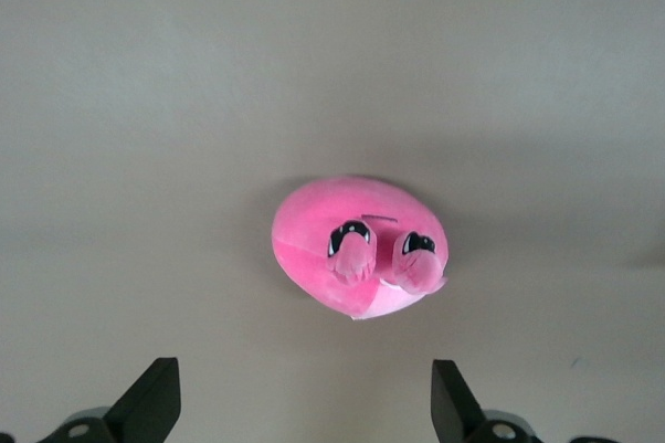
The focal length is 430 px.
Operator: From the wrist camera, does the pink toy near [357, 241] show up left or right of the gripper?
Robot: right
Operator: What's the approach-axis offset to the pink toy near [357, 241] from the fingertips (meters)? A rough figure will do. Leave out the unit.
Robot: 0.19
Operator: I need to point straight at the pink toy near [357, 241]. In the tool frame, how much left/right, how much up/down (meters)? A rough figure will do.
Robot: right 0.03, then up 0.03
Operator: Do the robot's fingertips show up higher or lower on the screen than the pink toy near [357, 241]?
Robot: lower
